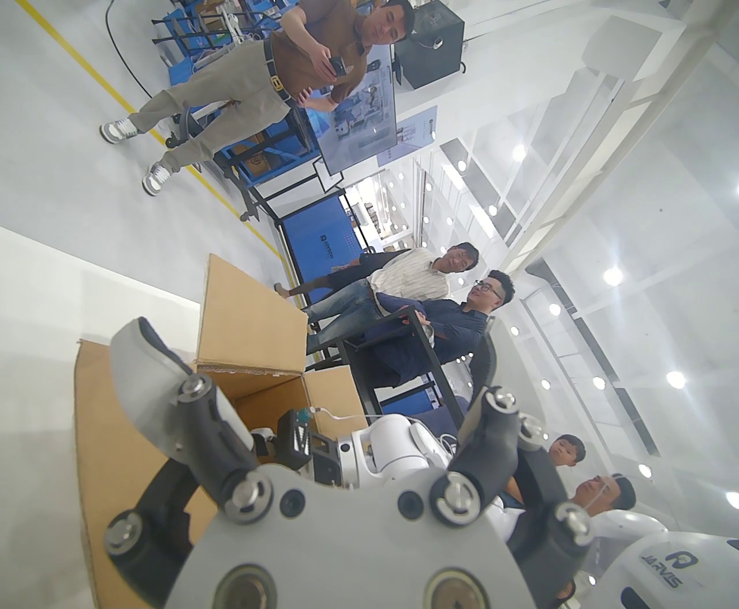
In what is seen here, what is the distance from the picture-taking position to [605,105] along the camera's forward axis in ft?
11.384

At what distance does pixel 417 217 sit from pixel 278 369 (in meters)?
6.317

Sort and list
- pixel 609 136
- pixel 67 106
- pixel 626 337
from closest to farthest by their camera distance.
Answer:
1. pixel 67 106
2. pixel 609 136
3. pixel 626 337

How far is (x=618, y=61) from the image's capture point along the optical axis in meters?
2.749

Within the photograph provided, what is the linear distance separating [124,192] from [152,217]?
16.8 cm

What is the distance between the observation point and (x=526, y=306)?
20.545ft

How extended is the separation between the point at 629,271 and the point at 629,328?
0.946 meters

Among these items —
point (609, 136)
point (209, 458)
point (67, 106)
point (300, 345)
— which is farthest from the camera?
point (609, 136)

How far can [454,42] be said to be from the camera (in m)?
2.752

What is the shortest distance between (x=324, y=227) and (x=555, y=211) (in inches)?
153.25

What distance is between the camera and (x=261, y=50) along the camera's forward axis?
1253mm

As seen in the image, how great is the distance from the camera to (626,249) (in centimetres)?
408.2

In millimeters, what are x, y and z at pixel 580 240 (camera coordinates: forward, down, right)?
(4722, -1215, 4012)

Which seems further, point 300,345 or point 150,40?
point 150,40

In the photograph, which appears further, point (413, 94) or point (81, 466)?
point (413, 94)

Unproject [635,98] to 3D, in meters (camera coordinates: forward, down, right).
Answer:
(3.143, -2.714, 3.618)

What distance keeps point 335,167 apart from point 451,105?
5.981 feet

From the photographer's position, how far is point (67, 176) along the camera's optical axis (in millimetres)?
1041

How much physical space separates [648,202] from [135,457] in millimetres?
5934

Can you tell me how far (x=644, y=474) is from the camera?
14.044ft

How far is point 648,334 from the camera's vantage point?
402.6 cm

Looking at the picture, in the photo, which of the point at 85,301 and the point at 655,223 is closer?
the point at 85,301

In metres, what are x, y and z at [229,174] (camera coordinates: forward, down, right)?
(2.597, -1.290, -1.189)
